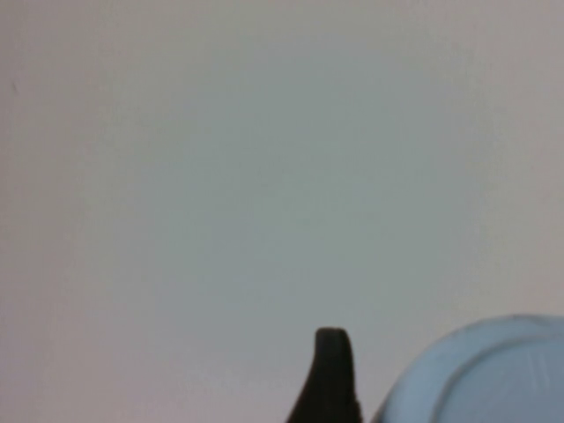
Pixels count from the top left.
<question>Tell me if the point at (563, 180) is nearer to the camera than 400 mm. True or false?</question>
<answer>True.</answer>
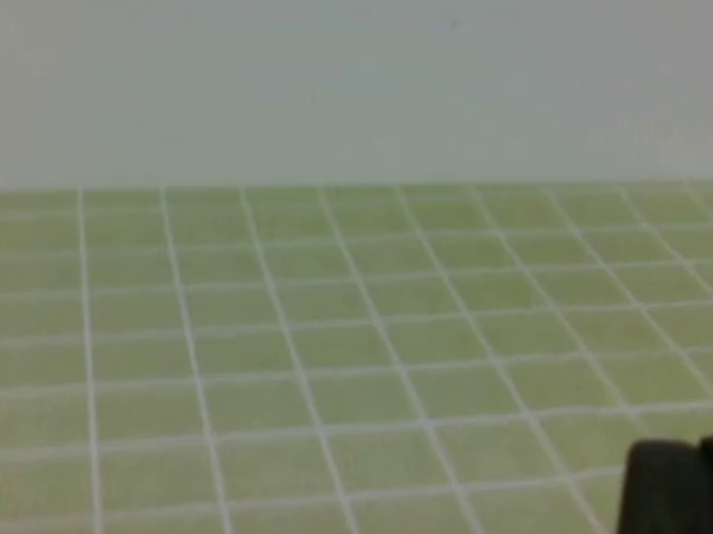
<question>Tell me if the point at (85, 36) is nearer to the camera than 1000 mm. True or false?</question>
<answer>True.</answer>
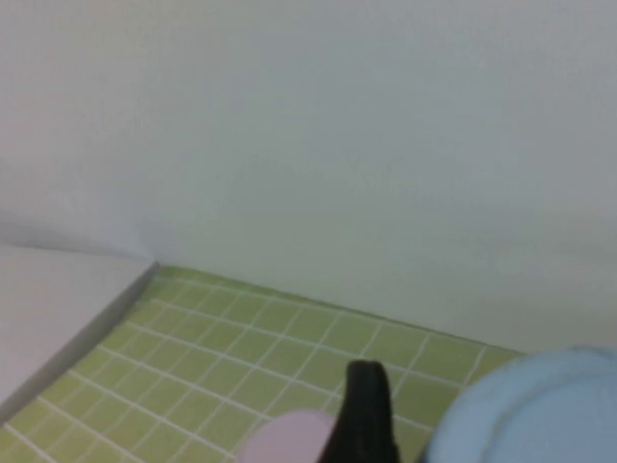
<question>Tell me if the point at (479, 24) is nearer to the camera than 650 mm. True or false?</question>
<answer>True.</answer>
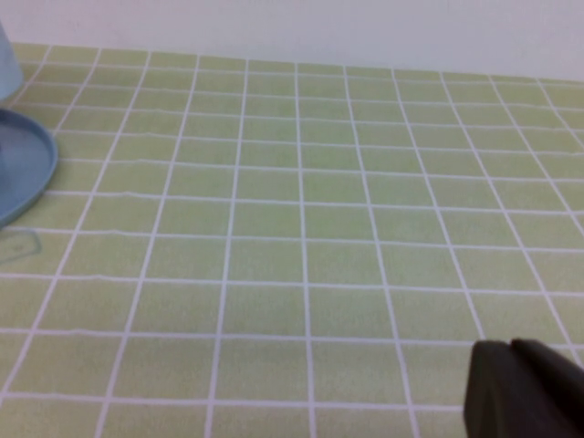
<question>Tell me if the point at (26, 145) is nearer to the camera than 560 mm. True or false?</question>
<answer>True.</answer>
